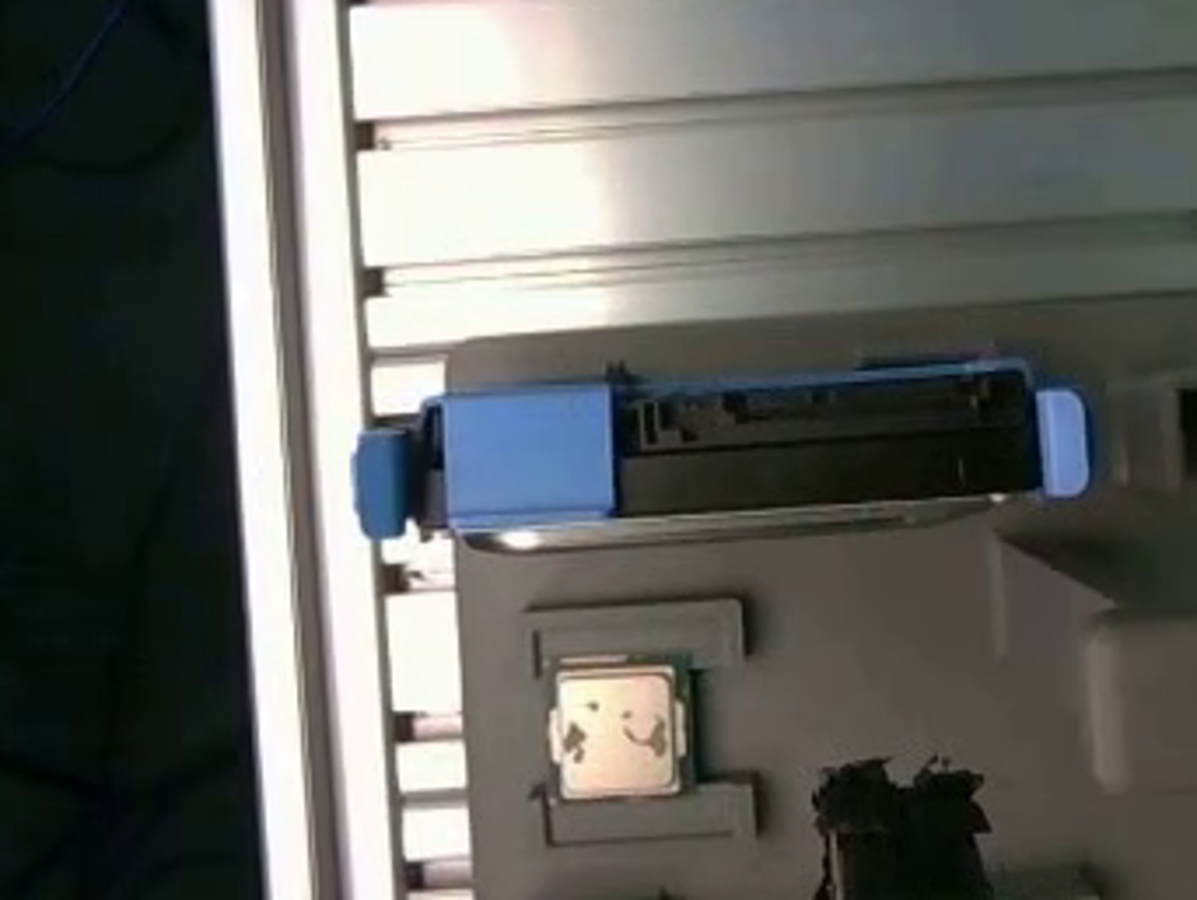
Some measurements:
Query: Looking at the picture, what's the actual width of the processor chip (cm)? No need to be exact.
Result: 3 centimetres
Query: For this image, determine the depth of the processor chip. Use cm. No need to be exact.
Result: Depth: 35 centimetres.
